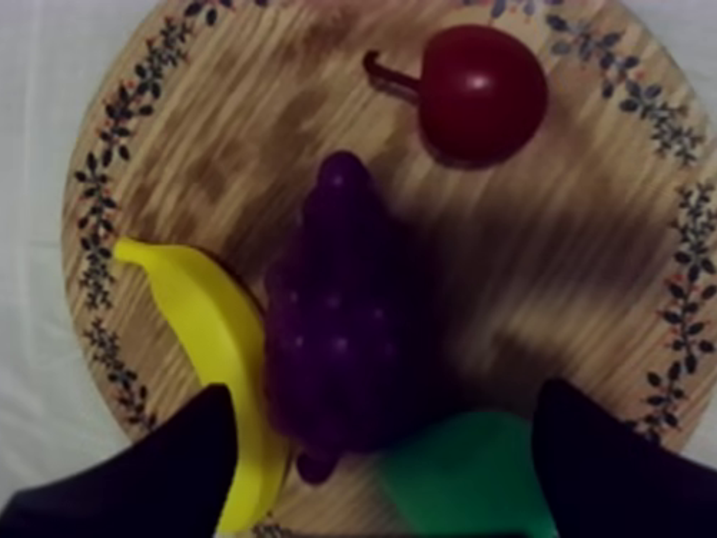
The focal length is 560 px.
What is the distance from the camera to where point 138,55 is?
237mm

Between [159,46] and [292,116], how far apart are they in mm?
75

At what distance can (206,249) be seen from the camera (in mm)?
259

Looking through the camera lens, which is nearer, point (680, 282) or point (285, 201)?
point (680, 282)

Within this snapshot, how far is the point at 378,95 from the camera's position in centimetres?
22.6

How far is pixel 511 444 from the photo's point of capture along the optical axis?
0.20 meters

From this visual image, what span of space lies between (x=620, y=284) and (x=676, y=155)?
0.06 meters

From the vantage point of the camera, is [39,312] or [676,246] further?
[39,312]

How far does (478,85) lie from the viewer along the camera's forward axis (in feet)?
0.56

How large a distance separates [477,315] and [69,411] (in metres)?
0.26

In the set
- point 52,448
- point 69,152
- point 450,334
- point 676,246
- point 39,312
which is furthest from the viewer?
point 52,448

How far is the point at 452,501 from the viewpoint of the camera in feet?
0.62

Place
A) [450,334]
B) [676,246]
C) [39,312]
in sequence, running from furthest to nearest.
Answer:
[39,312]
[450,334]
[676,246]

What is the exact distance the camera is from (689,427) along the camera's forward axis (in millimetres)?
211

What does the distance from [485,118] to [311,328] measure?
96mm

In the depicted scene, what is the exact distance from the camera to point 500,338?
0.24m

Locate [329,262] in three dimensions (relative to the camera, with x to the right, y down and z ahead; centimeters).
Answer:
(-1.0, -0.2, 19.6)

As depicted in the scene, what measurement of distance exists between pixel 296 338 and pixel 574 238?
120 millimetres

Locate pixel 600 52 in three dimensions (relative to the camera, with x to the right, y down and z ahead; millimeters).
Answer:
(95, -86, 193)

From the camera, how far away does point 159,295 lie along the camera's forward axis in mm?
238

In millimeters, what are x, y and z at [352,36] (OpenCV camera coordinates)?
(-3, -98, 220)

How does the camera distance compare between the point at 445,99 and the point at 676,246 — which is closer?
the point at 445,99

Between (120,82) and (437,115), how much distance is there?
15.9cm
